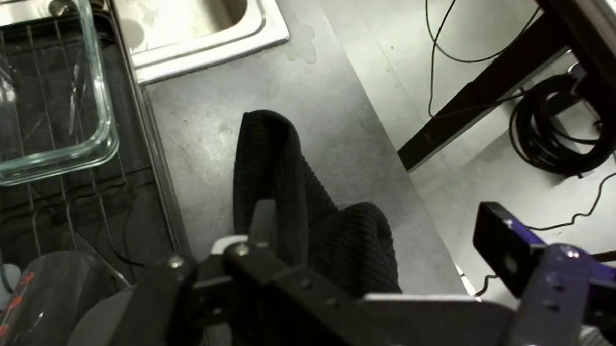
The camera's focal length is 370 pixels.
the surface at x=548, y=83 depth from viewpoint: 568 millimeters.
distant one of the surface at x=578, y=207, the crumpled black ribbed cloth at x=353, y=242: The surface at x=578, y=207.
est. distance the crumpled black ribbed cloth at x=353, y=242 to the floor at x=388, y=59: 1396 millimeters.
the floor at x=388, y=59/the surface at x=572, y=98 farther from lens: The floor at x=388, y=59.
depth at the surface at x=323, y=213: 413 millimeters.
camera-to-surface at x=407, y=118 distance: 1506 millimeters.
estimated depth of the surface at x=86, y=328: 196 millimeters.
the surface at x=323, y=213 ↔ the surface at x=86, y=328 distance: 258 millimeters.
